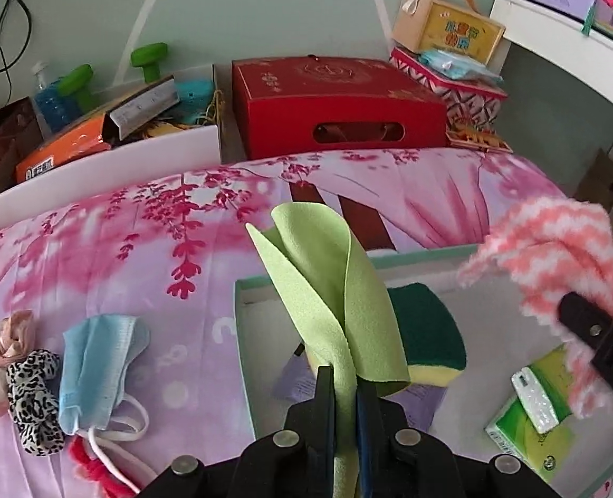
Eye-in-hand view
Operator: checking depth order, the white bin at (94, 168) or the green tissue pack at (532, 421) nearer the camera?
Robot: the green tissue pack
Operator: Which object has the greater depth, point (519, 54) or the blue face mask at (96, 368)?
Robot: point (519, 54)
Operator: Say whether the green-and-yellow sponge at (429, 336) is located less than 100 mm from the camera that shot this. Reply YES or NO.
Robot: NO
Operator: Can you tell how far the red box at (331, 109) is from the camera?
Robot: 443 mm
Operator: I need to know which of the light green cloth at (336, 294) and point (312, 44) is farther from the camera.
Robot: point (312, 44)
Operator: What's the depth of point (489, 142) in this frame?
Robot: 554 mm
